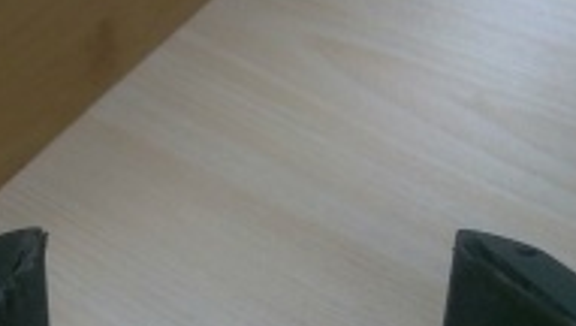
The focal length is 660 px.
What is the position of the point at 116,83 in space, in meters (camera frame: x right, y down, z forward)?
(-0.053, -0.025, 0.199)

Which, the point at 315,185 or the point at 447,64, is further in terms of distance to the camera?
the point at 447,64

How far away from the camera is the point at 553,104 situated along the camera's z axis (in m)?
0.21

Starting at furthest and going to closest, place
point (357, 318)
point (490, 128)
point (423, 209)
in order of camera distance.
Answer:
point (490, 128)
point (423, 209)
point (357, 318)

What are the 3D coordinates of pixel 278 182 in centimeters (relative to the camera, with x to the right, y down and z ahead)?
(-0.3, 0.5, 18.0)

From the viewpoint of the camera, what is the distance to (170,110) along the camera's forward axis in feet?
0.64

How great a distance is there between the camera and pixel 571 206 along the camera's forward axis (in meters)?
0.18

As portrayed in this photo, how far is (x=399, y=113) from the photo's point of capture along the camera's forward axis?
20.0 centimetres

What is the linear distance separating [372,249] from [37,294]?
0.10 m

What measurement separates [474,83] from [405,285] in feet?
0.25

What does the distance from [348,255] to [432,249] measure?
2.1 centimetres

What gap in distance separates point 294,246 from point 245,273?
0.01 meters

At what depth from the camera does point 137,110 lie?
0.19m

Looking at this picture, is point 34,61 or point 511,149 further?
point 511,149

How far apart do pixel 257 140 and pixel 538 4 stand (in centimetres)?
11.3

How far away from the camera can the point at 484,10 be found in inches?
9.23

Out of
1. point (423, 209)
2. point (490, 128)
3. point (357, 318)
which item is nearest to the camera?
point (357, 318)

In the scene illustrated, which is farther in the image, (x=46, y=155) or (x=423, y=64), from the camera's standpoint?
(x=423, y=64)

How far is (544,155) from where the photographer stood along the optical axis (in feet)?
0.63

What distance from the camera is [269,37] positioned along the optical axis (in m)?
0.22

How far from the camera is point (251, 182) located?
179 mm

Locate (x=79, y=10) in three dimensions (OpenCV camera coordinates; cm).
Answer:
(-5.5, -4.0, 17.1)

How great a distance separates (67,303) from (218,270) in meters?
0.04
